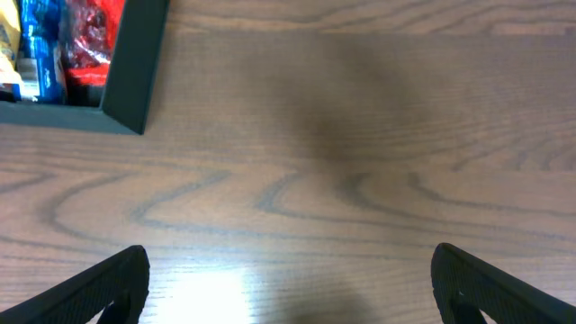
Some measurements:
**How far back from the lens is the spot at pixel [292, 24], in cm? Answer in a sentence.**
Seen from the camera, the spot at pixel [292, 24] lies at a depth of 36.9 cm.

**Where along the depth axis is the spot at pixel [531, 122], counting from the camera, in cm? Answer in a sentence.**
The picture puts the spot at pixel [531, 122] at a depth of 35.2 cm.

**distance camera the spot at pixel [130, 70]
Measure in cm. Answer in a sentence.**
The z-distance from the camera to the spot at pixel [130, 70] is 29.5 cm.

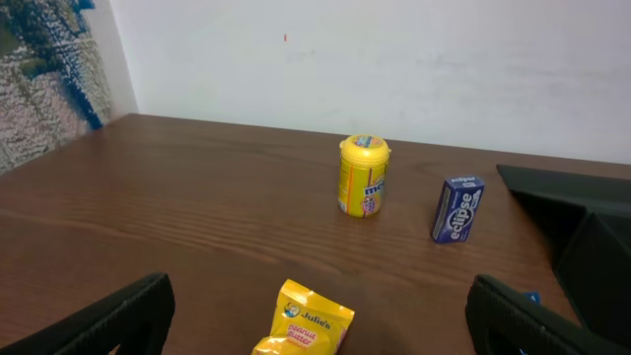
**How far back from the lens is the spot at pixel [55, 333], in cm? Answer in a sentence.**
Seen from the camera, the spot at pixel [55, 333] lies at a depth of 6.1 cm.

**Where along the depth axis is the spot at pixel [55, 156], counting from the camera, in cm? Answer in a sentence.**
The picture puts the spot at pixel [55, 156] at a depth of 51.7 cm.

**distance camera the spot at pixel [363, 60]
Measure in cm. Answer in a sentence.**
The z-distance from the camera to the spot at pixel [363, 60] is 56.3 cm.

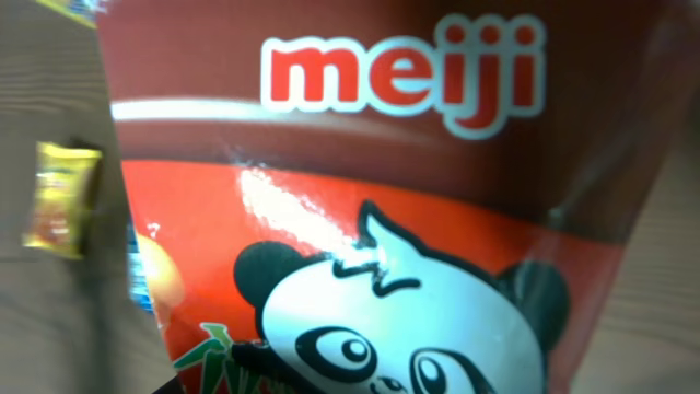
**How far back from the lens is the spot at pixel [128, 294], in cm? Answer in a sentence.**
Seen from the camera, the spot at pixel [128, 294] lies at a depth of 37.4 cm.

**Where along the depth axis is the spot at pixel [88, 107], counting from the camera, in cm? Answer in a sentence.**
The picture puts the spot at pixel [88, 107] at a depth of 41.0 cm.

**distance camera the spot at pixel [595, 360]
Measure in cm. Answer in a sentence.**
The z-distance from the camera to the spot at pixel [595, 360] is 23.0 cm.

